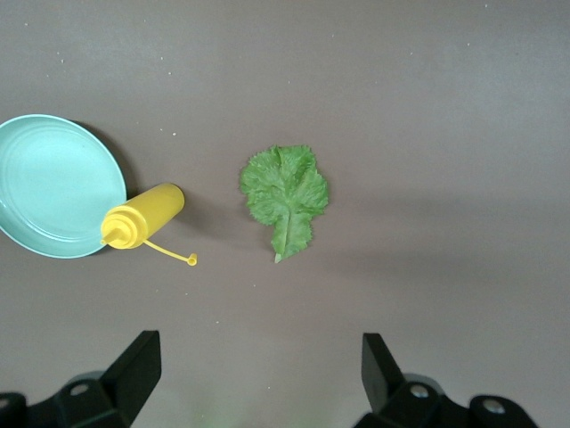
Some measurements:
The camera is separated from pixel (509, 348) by 0.556 metres.
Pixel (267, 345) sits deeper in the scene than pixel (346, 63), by 0.118 metres.
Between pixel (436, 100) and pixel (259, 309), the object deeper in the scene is pixel (259, 309).
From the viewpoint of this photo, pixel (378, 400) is 0.120 metres away.
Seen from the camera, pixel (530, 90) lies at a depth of 0.447 metres.
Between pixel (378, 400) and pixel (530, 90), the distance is 0.491 metres.
